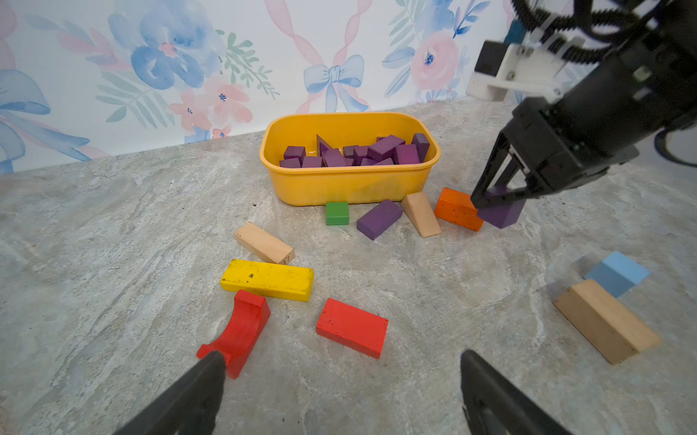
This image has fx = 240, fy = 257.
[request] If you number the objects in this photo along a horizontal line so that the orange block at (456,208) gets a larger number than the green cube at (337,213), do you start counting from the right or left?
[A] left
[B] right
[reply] [A]
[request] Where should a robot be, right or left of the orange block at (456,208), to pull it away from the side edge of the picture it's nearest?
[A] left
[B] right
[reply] [A]
